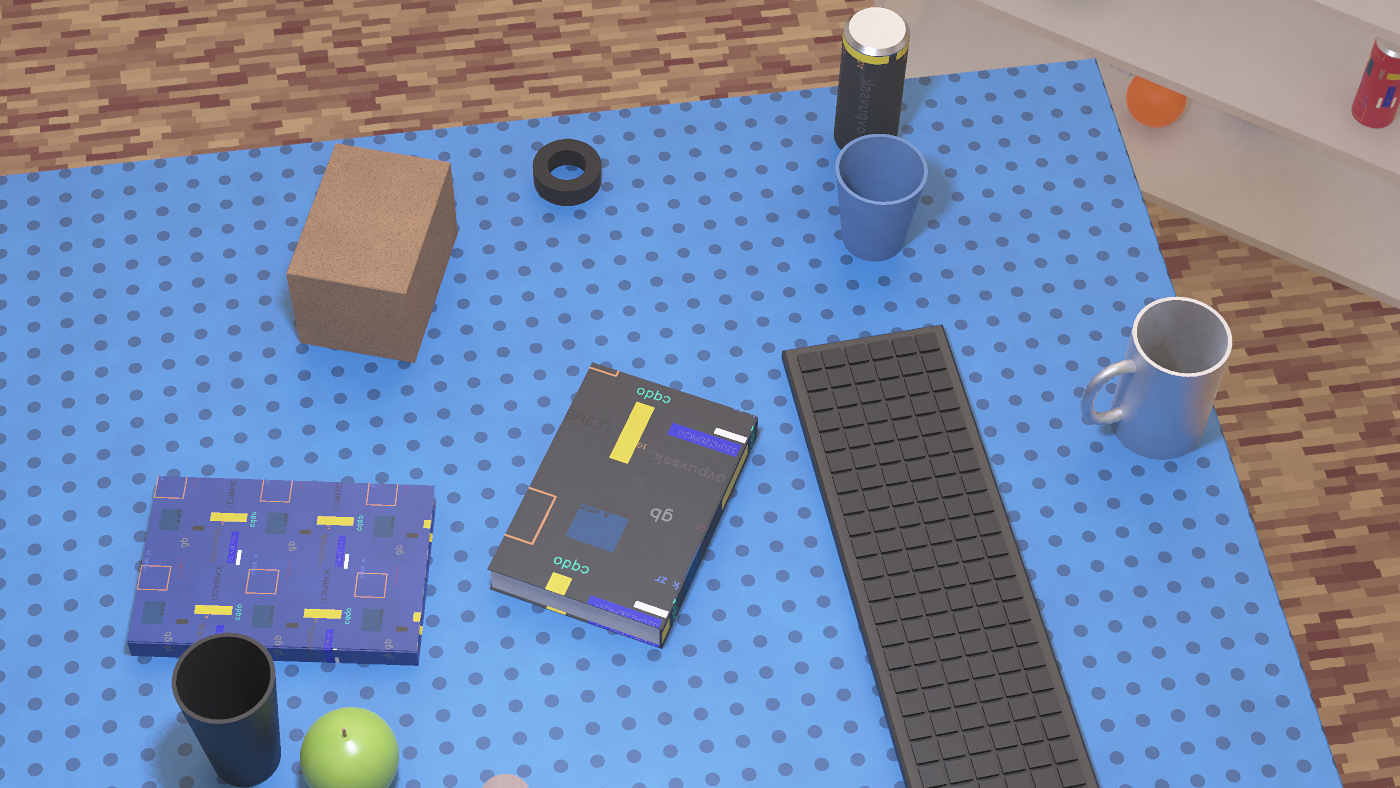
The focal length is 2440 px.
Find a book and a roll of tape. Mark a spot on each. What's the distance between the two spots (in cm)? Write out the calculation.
Book: pixel (286, 568), depth ≈ 176.9 cm
Roll of tape: pixel (571, 187), depth ≈ 198.2 cm
Difference in the image plane ≈ 35.4 cm
Depth difference = 198.2 - 176.9 = 21.3 cm
Distance = sqrt(difference in the image plane^2 + depth difference^2) = sqrt(35.4^2 + 21.3^2) = 41.3 cm
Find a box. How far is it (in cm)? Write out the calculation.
Pixel: (373, 252)
Edges: (340, 349), (404, 155)
Apparent size = sqrt((404 - 340)^2 + (349 - 155)^2) = 204 px
Physical size ≈ 15.9 cm
Distance = focal length * physical size / apparent size = 2440 * 15.9 / 204 = 190.2 cm
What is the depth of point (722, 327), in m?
1.927
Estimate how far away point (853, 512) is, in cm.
181.0
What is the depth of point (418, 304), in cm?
187.7
